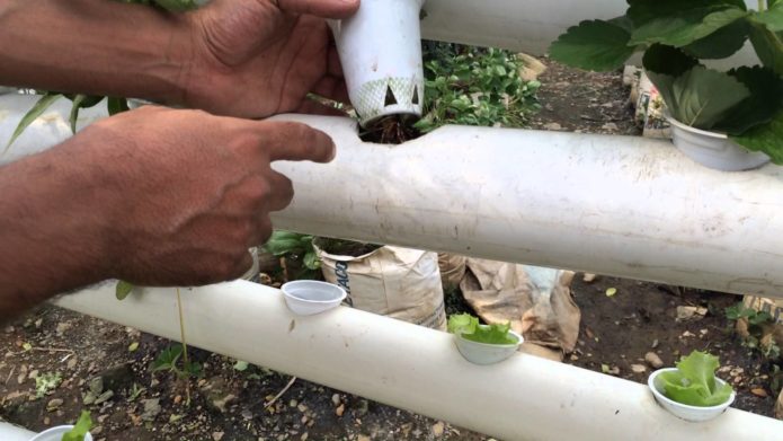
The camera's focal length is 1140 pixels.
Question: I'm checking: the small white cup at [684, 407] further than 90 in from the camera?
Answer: no

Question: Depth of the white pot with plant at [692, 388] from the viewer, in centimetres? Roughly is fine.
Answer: It's roughly 95 cm from the lens.

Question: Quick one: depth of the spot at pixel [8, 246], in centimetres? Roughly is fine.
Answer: It's roughly 76 cm from the lens.

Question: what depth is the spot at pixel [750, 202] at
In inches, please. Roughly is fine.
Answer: I'd estimate 30 in.

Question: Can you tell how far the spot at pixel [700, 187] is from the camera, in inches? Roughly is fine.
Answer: Estimated at 30 in.

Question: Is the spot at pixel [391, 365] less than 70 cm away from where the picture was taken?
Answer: no

